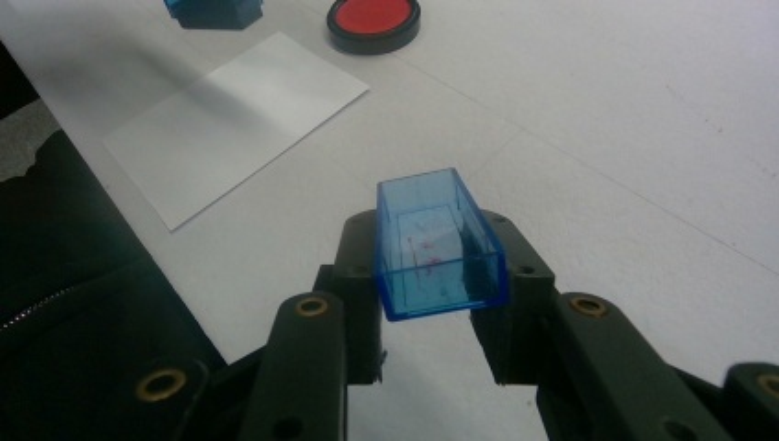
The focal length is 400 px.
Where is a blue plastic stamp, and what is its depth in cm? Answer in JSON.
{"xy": [440, 271], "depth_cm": 7.6}
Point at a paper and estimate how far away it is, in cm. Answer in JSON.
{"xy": [199, 142], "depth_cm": 25.1}
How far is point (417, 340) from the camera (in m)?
0.175
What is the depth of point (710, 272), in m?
0.180
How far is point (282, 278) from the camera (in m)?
0.197
